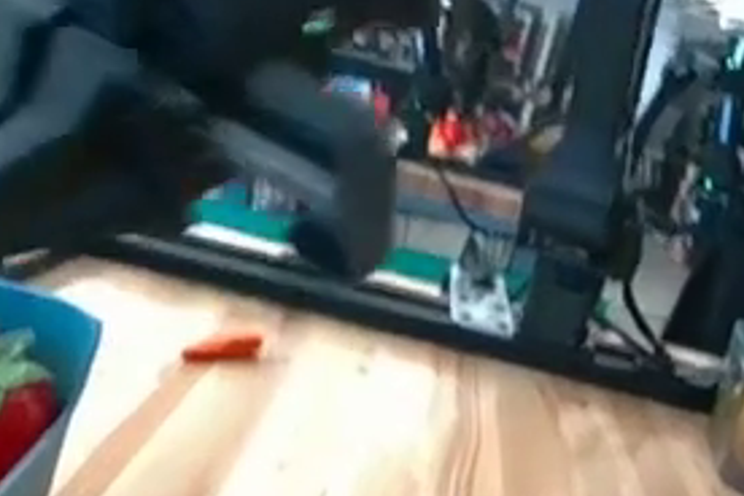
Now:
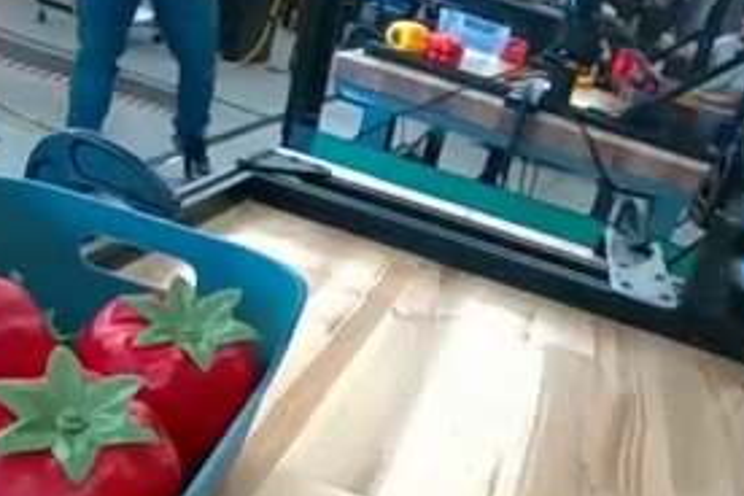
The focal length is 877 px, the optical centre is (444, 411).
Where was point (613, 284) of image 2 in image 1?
[453, 317]
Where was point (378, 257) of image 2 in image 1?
[219, 304]
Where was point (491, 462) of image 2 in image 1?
[318, 490]
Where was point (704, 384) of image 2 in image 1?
[542, 404]
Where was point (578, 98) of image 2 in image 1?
[435, 147]
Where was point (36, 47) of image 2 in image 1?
out of view
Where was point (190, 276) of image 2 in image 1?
out of view
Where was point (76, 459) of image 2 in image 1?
out of view
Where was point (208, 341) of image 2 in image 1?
out of view
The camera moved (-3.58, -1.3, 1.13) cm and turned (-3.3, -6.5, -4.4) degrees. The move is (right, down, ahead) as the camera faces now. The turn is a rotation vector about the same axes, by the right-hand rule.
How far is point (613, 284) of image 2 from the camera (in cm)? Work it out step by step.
Same point in image 1: (453, 317)
Lens distortion: small
With the camera's turn undone = (453, 317) rotated by (3.3, 6.5, 4.4) degrees = (563, 269)
Parallax in x = 563 - 613 = -50 px
Pixels from centre = 563 - 444 = 119 px
Depth = (focal length * move right - pixels from centre * move ahead) / parallax = (877 * (-3.58) - 119 * 1.13) / (-50) = (-3139.66 - 134.47) / (-50) = -3274.13 / (-50) = 65.5 cm
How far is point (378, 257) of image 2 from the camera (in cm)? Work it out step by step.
Same point in image 1: (219, 304)
Lens distortion: small
With the camera's turn undone = (219, 304) rotated by (3.3, 6.5, 4.4) degrees = (331, 242)
Parallax in x = 331 - 378 = -47 px
Pixels from centre = 331 - 444 = -113 px
Depth = (focal length * move right - pixels from centre * move ahead) / parallax = (877 * (-3.58) - (-113) * 1.13) / (-47) = (-3139.66 - (-127.69)) / (-47) = -3011.97 / (-47) = 64.1 cm
